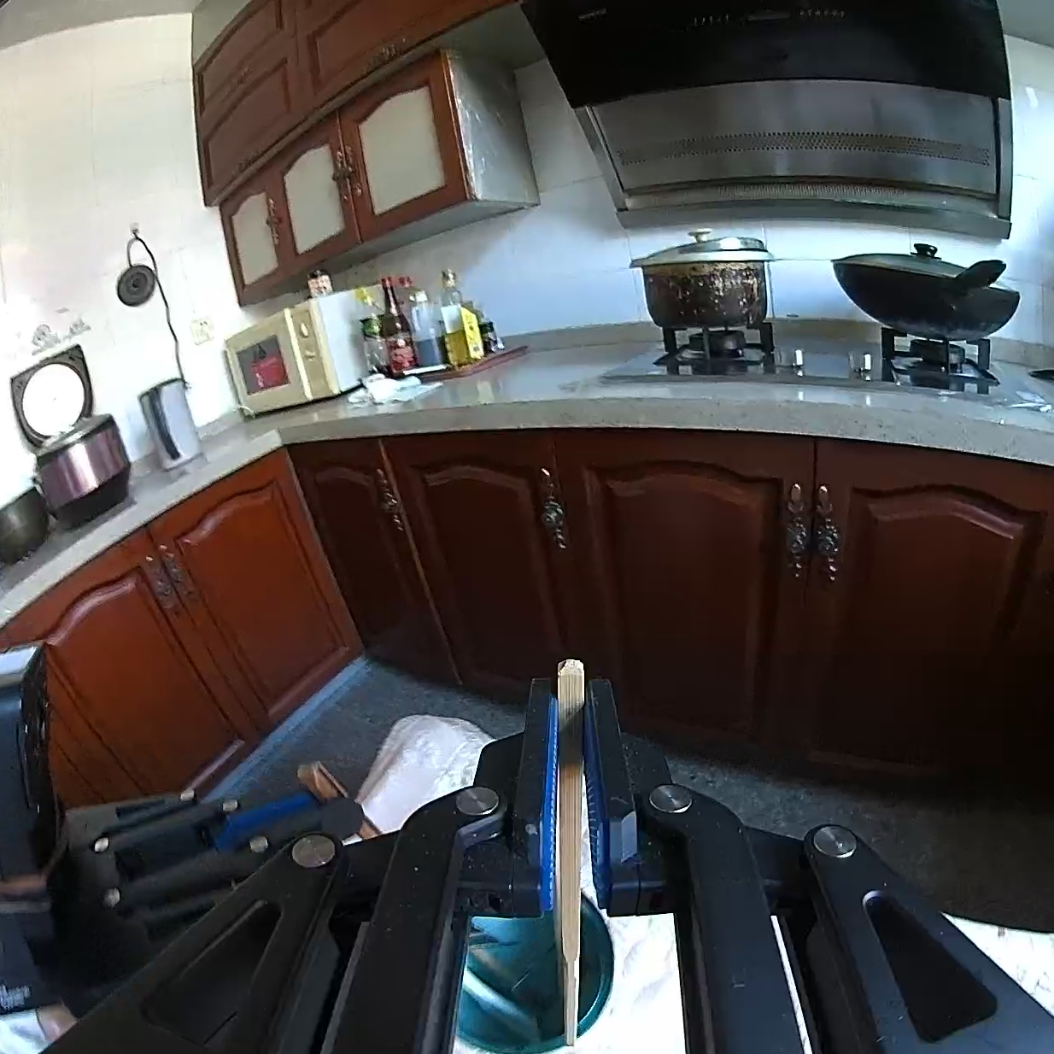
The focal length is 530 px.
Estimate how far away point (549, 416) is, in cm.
76.0
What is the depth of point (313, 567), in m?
1.298
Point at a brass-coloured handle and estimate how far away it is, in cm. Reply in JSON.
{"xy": [554, 521], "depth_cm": 88.2}
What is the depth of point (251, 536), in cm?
112.0
